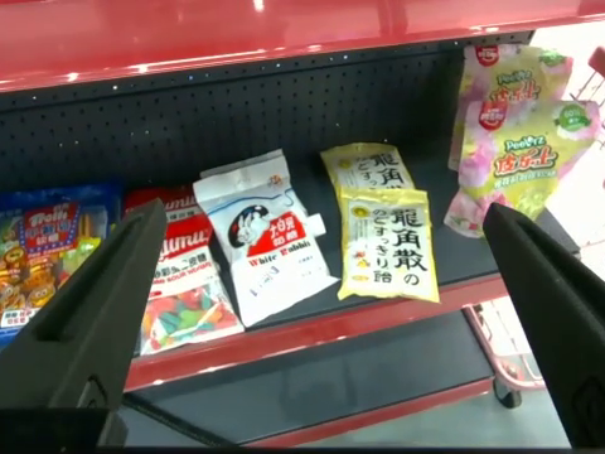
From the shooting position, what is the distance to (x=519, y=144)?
0.535 metres

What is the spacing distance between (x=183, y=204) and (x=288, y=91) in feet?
0.744

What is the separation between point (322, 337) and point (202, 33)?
1.412ft

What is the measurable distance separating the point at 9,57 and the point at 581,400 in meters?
0.245

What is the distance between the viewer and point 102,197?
24.01 inches

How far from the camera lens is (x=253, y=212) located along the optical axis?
57.9cm

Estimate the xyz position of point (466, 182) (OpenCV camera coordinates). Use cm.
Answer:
(22.4, -6.1, 57.1)

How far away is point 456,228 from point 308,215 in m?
0.227

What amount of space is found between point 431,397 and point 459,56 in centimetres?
66.4

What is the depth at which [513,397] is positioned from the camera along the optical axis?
3.025 feet

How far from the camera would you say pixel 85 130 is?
57.1cm

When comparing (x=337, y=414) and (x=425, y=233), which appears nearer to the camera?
(x=425, y=233)

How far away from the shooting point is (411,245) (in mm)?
585

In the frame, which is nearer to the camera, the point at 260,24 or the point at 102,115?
the point at 260,24

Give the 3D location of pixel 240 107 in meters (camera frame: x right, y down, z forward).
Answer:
(-0.092, -0.174, 0.611)

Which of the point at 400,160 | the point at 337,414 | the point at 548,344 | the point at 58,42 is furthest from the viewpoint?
the point at 337,414

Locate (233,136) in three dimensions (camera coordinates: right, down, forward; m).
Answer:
(-0.107, -0.139, 0.644)

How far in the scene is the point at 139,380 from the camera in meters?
0.521

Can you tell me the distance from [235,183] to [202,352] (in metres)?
0.236

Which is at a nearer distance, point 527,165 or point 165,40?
point 165,40

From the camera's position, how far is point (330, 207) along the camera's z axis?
645 mm

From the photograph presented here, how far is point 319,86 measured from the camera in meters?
0.622

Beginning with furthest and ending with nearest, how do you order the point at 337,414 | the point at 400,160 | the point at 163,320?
1. the point at 337,414
2. the point at 400,160
3. the point at 163,320
